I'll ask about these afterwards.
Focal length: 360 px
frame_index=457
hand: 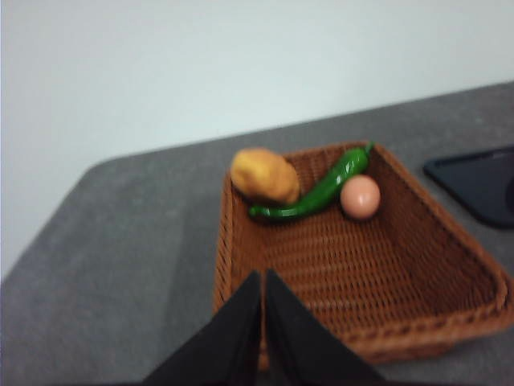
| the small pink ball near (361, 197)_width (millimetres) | 42 |
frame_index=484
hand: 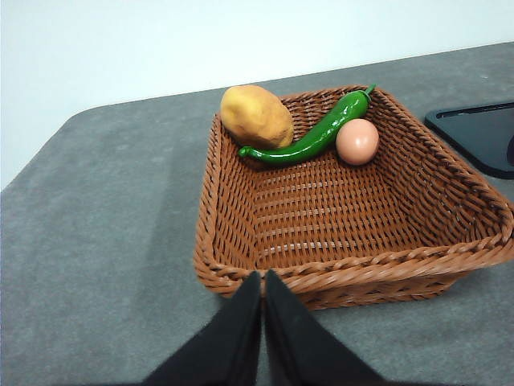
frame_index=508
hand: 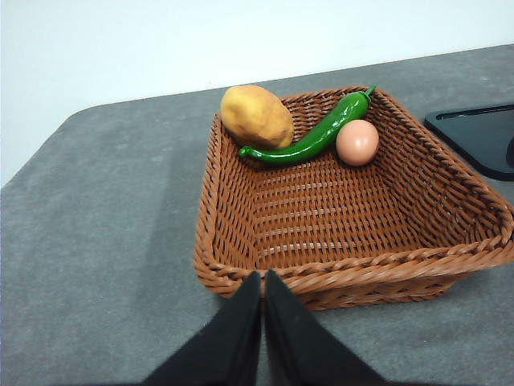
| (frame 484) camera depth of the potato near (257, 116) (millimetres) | 357 |
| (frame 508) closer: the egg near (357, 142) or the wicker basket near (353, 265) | wicker basket |
